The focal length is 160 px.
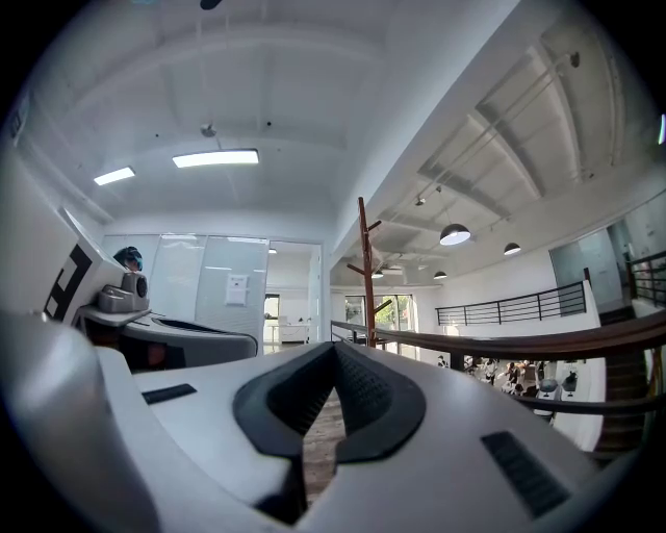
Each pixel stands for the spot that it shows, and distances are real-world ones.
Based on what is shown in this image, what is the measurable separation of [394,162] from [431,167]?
2.293 meters

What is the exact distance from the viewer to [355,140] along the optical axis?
6.123 feet

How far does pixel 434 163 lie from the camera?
7.732 feet

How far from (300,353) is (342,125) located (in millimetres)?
2842

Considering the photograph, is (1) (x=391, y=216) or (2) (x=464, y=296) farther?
(2) (x=464, y=296)

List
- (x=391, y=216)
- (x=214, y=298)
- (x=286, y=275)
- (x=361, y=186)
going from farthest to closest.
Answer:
(x=286, y=275) → (x=391, y=216) → (x=214, y=298) → (x=361, y=186)

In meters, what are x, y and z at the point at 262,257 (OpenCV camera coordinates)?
(-1.212, -0.122, 2.529)

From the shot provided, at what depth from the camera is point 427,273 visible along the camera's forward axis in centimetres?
544.7

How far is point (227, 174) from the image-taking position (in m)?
2.181

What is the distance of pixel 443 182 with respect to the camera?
260.2cm

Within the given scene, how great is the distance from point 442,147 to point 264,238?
11.568 feet

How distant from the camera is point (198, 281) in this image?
7.012 ft

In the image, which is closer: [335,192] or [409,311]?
[335,192]

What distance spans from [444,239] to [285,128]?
9.880 ft

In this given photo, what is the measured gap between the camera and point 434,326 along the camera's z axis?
563.9 cm

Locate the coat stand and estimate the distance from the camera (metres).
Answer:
(364, 274), 0.688 metres

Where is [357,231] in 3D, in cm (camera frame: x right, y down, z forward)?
(30.4, -43.5, 201.7)

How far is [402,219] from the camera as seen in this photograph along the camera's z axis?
3.838 metres
